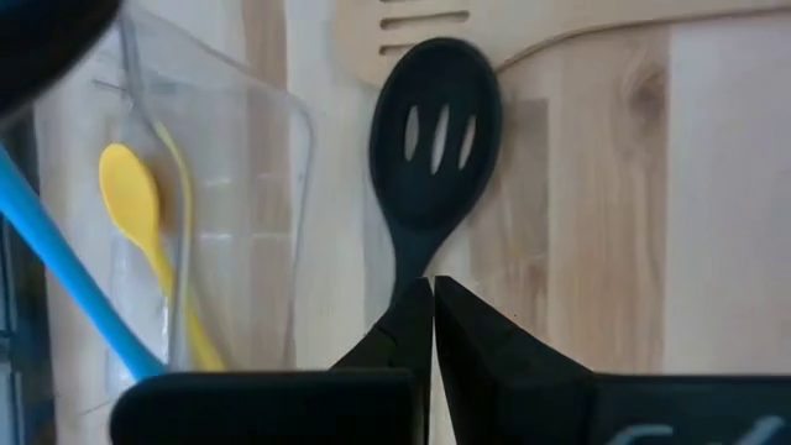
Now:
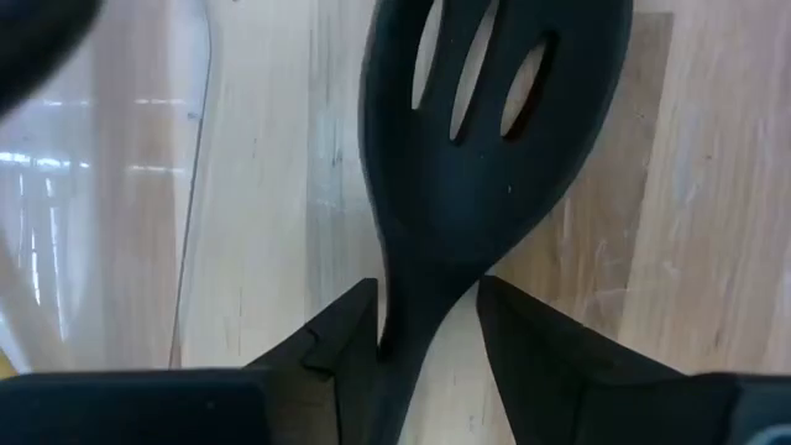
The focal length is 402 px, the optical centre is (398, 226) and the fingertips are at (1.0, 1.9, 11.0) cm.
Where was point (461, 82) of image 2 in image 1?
[435, 144]
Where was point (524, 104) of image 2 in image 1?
[470, 150]
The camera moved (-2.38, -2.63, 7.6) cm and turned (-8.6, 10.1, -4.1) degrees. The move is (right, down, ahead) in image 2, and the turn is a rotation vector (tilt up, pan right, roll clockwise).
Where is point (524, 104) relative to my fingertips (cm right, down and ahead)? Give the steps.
Same point in image 1: (470, 150)
Lens distortion: small
Corrected for the turn = (470, 150) rotated by (8.6, -10.1, 4.1) degrees = (407, 90)
Parallax in x = 407 - 524 = -117 px
Pixels from centre = 407 - 398 = 9 px
Depth = (focal length · move right - pixels from centre · move ahead) / parallax = (402 · (-2.38) - 9 · 7.6) / (-117) = (-956.76 - 68.4) / (-117) = -1025.16 / (-117) = 8.8 cm
Right of the camera = (x - centre x) · depth / focal length = (524 - 398) · 8.8 / 402 = 2.8 cm
Down from the camera = (y - centre y) · depth / focal length = (104 - 226) · 8.8 / 402 = -2.7 cm
Offset = (right, down, depth) - fingertips = (2.8, -2.7, 8.8) - (1.0, 1.9, 11.0) = (1.8, -4.6, -2.2) cm
Between the fingers? no
